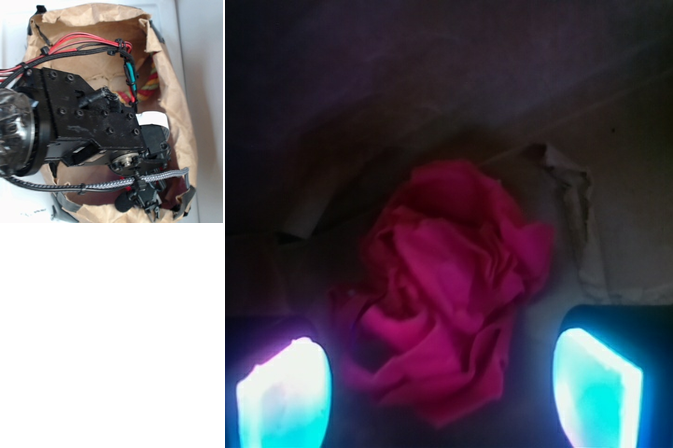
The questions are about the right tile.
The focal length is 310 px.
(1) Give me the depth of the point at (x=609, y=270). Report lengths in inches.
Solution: approx. 3.6 inches
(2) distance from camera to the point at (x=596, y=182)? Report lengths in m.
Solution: approx. 0.099 metres
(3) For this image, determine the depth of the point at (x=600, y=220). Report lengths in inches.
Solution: approx. 3.8 inches
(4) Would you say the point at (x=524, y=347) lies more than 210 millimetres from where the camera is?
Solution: no
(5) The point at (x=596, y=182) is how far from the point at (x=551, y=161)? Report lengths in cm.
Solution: approx. 1.6 centimetres
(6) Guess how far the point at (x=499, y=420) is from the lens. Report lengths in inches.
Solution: approx. 3.8 inches
